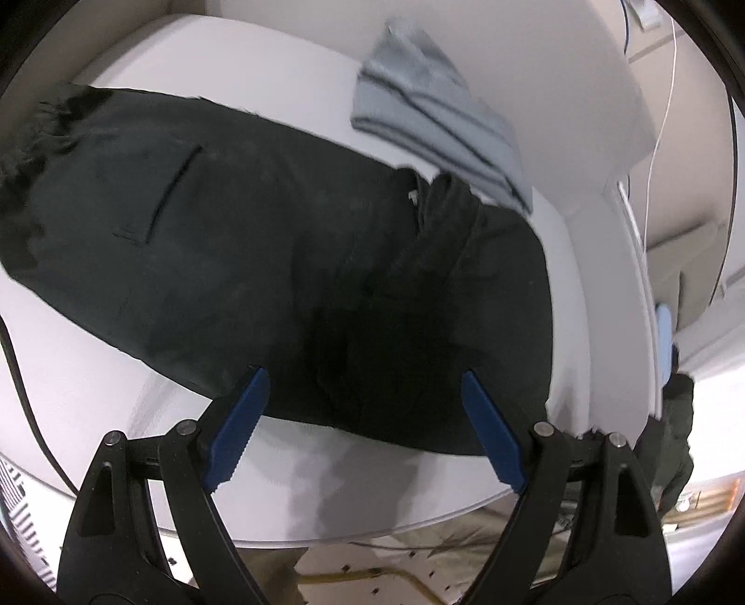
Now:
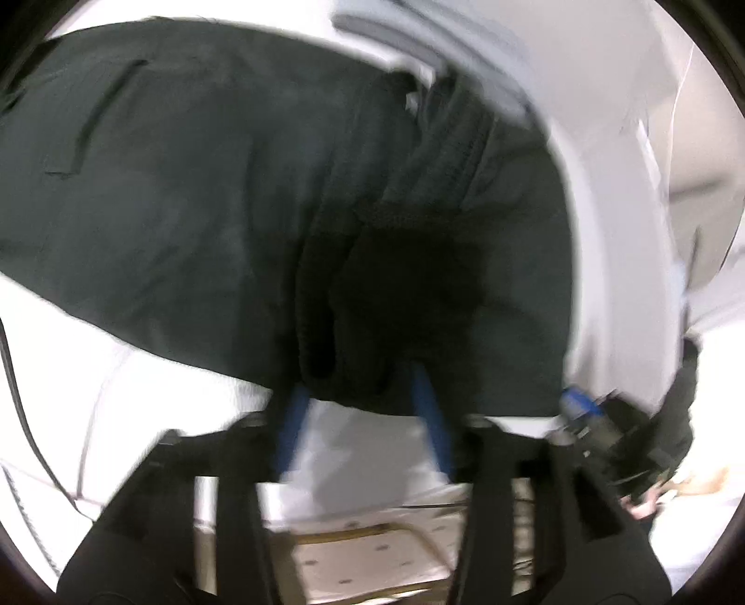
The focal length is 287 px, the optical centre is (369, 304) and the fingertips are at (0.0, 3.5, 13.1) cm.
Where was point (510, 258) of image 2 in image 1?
[491, 321]
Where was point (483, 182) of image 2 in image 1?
[467, 260]
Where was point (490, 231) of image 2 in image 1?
[472, 299]
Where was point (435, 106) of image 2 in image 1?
[432, 205]
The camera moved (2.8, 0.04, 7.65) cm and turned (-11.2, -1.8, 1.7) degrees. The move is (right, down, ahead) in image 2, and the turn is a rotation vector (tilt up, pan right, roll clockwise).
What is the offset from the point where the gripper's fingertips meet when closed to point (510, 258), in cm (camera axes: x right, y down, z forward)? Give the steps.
Same point in image 1: (491, 321)
Lens distortion: small
Without the rotation = (491, 321) rotated by (11.2, 1.8, -1.7) degrees = (503, 261)
Parallax in x = 503 - 510 = -7 px, too small to triangulate
Depth ~ 22.4 cm
Right of the camera ~ 12.1 cm
Down from the camera ~ -4.0 cm
Offset = (right, down, depth) - fingertips = (12.1, -4.0, 22.4) - (0.0, 3.5, 13.1) = (12.1, -7.5, 9.3) cm
Is that point where the fingertips would close? no
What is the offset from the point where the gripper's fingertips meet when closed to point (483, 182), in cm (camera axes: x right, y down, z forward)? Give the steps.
Same point in image 1: (467, 260)
Lens distortion: too large to triangulate
Depth ~ 21.3 cm
Right of the camera ~ 9.6 cm
Down from the camera ~ -10.3 cm
Offset = (right, down, depth) - fingertips = (9.6, -10.3, 21.3) - (0.0, 3.5, 13.1) = (9.6, -13.8, 8.2) cm
Is that point where the fingertips would close? no
